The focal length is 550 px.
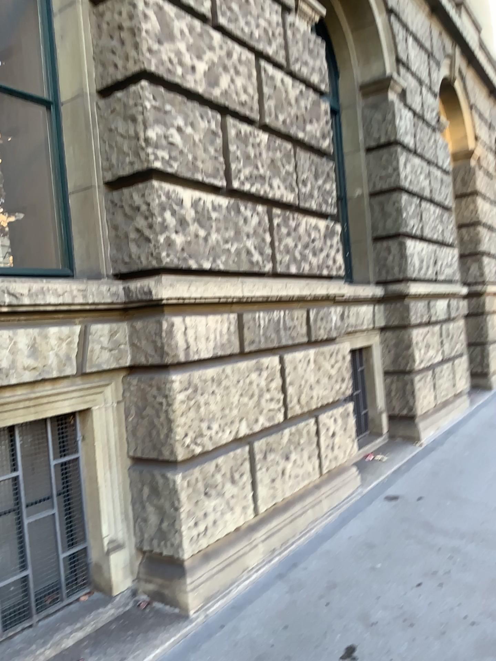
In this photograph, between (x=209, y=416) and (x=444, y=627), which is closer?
(x=444, y=627)

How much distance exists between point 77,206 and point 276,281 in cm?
137

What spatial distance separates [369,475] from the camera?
477cm

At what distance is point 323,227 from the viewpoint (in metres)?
4.37

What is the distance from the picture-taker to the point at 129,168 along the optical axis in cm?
290

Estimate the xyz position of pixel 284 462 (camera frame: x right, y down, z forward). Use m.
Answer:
(0.25, 0.94, 3.69)

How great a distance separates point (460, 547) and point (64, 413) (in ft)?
8.23

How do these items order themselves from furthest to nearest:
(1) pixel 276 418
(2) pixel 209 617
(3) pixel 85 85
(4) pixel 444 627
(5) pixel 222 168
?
(1) pixel 276 418
(5) pixel 222 168
(3) pixel 85 85
(2) pixel 209 617
(4) pixel 444 627

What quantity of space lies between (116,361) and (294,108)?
2457mm

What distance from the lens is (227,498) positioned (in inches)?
125

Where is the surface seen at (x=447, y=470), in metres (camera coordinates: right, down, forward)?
(1.74, 1.28, 4.77)

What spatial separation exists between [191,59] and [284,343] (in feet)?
6.11

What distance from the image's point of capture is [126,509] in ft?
9.93

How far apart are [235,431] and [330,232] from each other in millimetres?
2003

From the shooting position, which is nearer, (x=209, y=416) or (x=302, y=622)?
(x=302, y=622)

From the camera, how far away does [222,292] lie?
3.23 m

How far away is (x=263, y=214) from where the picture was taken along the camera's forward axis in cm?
366

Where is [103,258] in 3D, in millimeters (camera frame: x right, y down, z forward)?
(-785, -356, 2994)

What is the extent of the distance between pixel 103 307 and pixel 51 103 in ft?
4.21

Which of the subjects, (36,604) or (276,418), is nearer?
(36,604)

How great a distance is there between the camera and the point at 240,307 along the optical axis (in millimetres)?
3367

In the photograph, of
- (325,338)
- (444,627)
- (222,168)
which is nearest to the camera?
(444,627)

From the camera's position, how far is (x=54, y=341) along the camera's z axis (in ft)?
8.52
